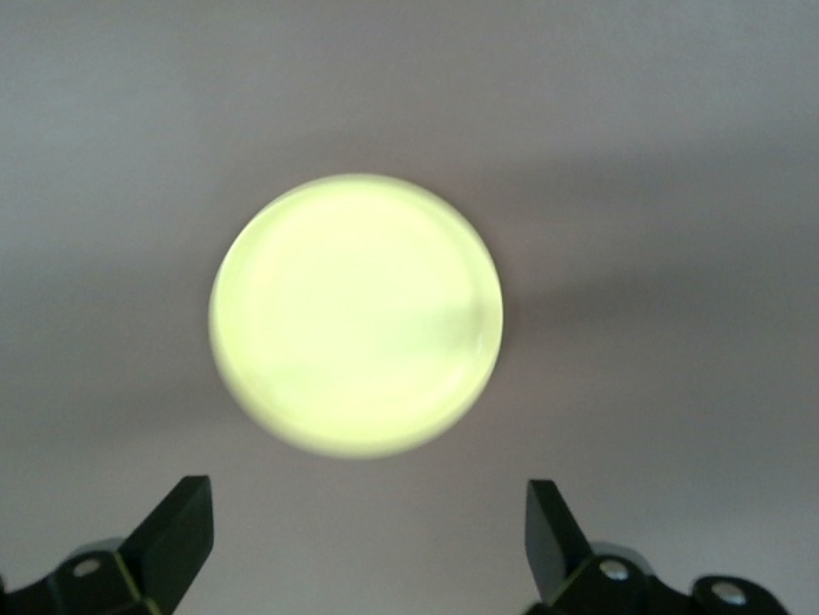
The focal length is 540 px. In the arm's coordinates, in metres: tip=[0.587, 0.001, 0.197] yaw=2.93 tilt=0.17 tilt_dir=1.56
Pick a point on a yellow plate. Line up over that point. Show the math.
Yellow plate: pixel (356, 299)
Spot straight below the gripper: (380, 306)
Gap right in the picture ~ -0.016 m
Gap up in the picture ~ 0.005 m
Picture right, in the arm's axes = (cos(yaw), sin(yaw)) = (cos(2.93), sin(2.93)) = (-0.978, 0.210)
Picture up, in the arm's axes = (-sin(yaw), cos(yaw)) = (-0.210, -0.978)
Move = gap right * picture right + gap up * picture up = -0.016 * (-0.978, 0.210) + 0.005 * (-0.210, -0.978) = (0.015, -0.008) m
New position = tip + move = (0.587, 0.001) + (0.015, -0.008) = (0.602, -0.007) m
Length of the move = sqrt(0.015**2 + (-0.008)**2) = 0.017 m
Lined up to begin with (within 0.02 m)? 0.017 < 0.02, so yes
